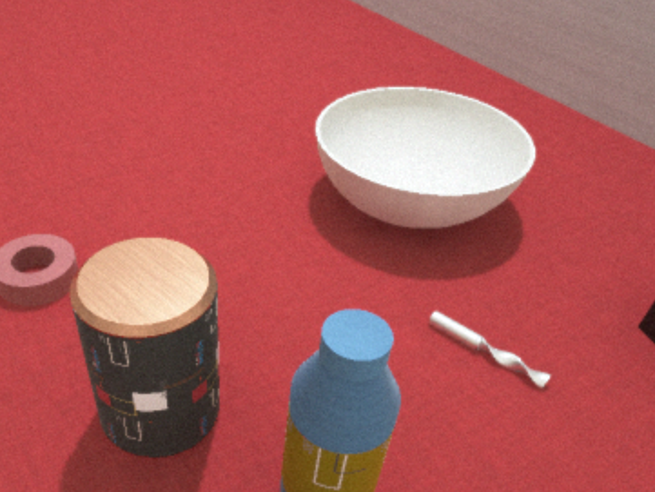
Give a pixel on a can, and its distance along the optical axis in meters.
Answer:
(151, 344), 0.284 meters

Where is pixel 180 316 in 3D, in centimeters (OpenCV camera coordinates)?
(-7.0, 3.4, 28.8)

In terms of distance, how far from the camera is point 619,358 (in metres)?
0.454

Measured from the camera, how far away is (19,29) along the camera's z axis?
81.8 cm

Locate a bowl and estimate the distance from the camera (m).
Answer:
(421, 155), 0.620 m

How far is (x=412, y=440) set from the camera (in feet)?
1.245

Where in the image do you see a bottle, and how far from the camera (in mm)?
(340,423), 269 mm

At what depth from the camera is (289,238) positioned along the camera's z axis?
52.2 centimetres

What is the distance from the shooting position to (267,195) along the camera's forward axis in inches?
22.39

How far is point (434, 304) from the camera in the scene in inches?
18.81

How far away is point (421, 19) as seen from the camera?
888mm

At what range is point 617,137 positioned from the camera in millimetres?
709
